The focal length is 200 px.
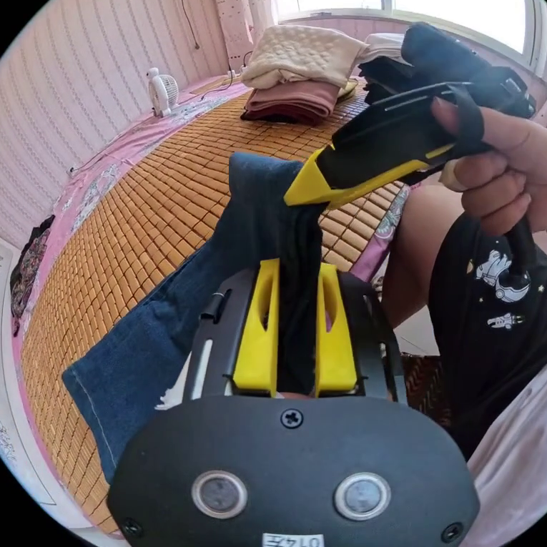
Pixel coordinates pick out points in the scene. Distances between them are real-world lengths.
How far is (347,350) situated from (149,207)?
20.13 inches

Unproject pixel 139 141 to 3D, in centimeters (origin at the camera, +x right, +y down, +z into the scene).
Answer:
(-63.8, -58.0, 69.7)

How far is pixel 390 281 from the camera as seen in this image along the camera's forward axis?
385mm

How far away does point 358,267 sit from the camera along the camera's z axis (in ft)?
0.85

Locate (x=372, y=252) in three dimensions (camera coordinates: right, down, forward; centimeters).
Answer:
(14.3, -3.0, 27.0)

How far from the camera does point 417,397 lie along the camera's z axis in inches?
9.39

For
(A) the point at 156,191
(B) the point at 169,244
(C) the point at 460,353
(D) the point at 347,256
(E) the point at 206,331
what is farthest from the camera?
(A) the point at 156,191

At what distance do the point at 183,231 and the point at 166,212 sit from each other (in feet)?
0.31

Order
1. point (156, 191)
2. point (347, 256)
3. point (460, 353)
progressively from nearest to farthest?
point (460, 353) < point (347, 256) < point (156, 191)

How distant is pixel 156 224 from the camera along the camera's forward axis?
1.261ft

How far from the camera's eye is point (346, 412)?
1.85 inches

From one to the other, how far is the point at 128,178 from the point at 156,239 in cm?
39.9

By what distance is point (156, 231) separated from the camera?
372mm

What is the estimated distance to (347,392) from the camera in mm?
60

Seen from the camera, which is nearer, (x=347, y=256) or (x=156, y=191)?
(x=347, y=256)

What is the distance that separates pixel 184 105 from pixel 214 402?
51.23 inches

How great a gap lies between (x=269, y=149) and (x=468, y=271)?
1.425 feet

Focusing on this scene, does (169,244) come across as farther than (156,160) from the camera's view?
No

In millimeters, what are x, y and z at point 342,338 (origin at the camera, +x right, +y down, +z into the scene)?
(27, 26, 74)

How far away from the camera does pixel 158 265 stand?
12.79 inches

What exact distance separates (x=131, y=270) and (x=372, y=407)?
424mm

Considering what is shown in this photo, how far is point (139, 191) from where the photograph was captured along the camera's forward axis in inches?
18.40
